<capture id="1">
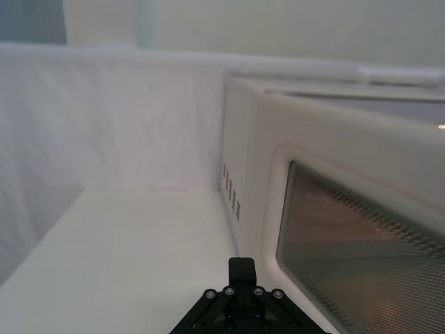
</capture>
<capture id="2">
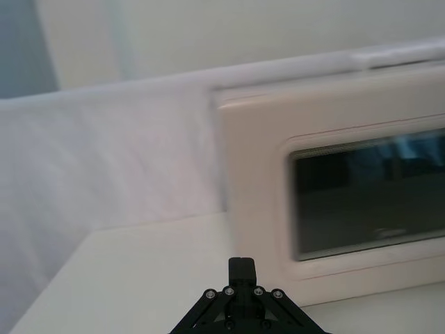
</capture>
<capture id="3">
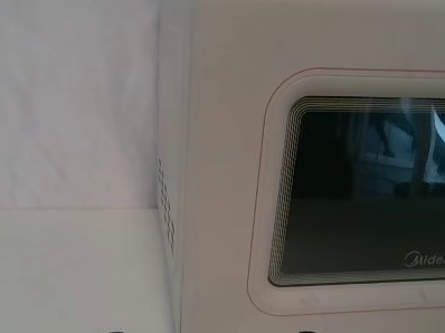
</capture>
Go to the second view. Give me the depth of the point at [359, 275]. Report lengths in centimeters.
About 30.6cm
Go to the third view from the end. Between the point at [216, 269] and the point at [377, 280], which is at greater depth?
The point at [216, 269]
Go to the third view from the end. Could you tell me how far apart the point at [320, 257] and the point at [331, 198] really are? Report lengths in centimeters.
About 5.9cm
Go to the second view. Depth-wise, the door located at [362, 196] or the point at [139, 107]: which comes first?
The door located at [362, 196]
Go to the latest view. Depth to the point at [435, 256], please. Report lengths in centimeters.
About 30.9cm
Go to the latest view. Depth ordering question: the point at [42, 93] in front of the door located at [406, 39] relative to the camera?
No
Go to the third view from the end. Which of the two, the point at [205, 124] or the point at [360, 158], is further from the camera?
The point at [205, 124]
